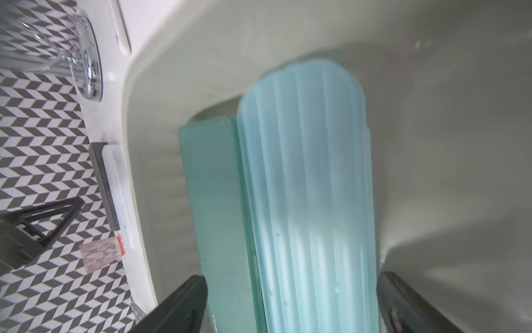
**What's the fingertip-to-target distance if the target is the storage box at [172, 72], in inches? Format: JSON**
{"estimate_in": 4.6}

